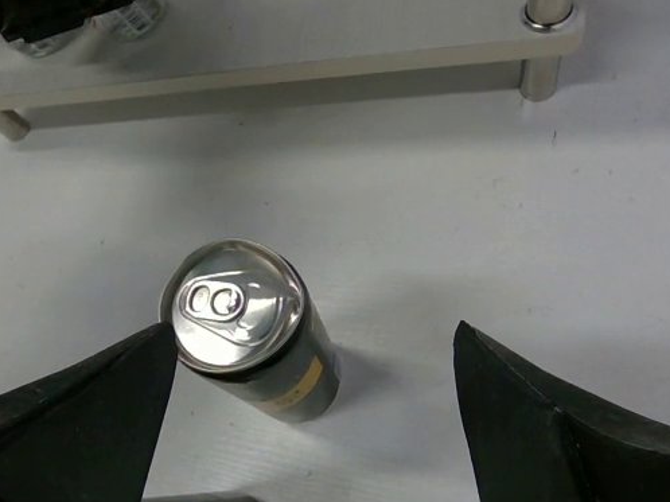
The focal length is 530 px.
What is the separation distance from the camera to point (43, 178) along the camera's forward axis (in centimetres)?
46.5

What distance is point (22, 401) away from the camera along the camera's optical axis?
3.46 inches

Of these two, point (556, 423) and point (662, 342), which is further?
point (662, 342)

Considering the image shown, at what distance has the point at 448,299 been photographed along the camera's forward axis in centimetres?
33.0

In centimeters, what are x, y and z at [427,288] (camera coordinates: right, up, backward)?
(5.9, -2.4, -33.7)

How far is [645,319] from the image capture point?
0.297 m

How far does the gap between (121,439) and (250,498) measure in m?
0.222

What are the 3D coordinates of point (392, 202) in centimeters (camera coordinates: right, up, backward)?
(4.0, 3.3, -36.9)

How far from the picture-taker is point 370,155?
38.9 centimetres

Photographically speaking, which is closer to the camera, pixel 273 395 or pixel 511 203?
pixel 273 395

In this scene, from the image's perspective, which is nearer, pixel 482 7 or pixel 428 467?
pixel 428 467

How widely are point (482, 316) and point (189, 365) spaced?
0.192 metres

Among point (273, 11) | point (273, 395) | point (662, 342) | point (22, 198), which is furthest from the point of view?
point (22, 198)

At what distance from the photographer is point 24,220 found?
45.0 cm

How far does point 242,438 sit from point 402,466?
10.1cm

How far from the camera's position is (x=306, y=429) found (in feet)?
1.043

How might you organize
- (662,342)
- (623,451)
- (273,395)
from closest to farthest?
(623,451), (273,395), (662,342)

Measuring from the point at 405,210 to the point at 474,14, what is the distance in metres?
0.129

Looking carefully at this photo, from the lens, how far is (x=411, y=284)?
1.118 feet

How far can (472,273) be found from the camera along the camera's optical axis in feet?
1.093

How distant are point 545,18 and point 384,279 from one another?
0.598 feet

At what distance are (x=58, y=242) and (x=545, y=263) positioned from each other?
37.2 cm

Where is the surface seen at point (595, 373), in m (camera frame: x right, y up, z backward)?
(0.145, -0.068, -0.292)
